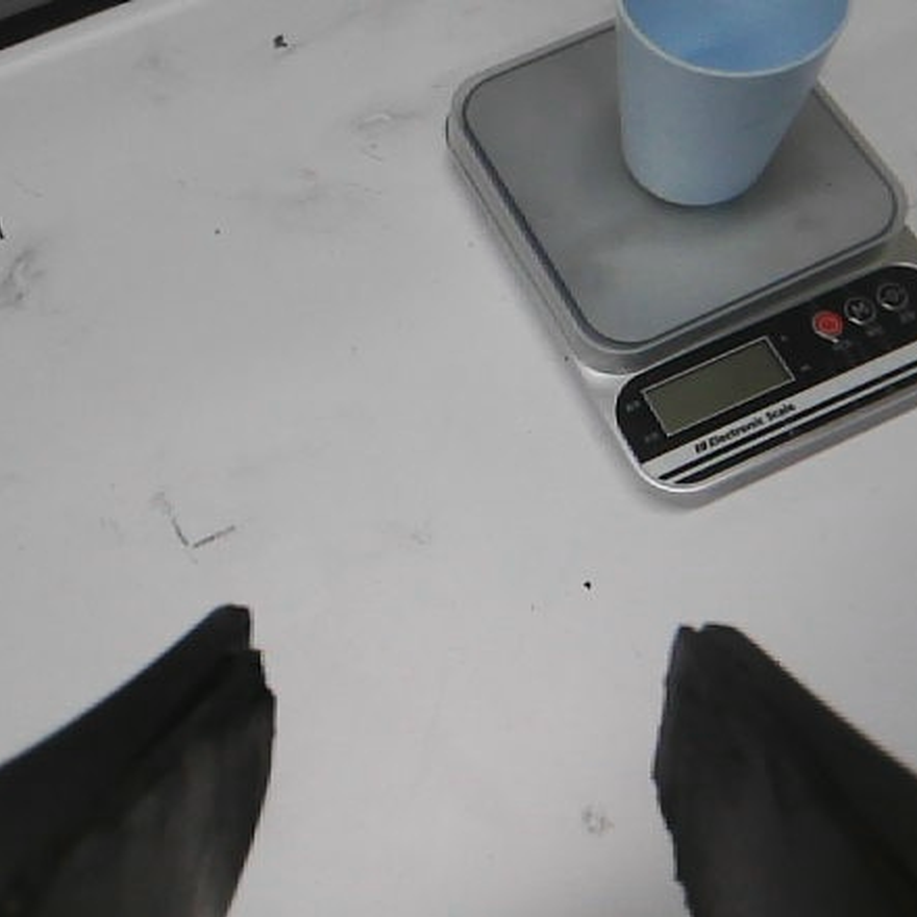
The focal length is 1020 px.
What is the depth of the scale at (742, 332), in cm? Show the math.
Real size ~ 14.5 cm
Edges: (556, 319), (866, 144)
Size in pixels = sqrt((866 - 556)**2 + (319 - 144)**2) = 356 px
Depth = focal length * real size / size in pixels = 1020 * 14.5 / 356 = 41.5 cm
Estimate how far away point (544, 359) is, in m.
0.41
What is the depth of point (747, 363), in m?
0.39
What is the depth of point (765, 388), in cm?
38.4
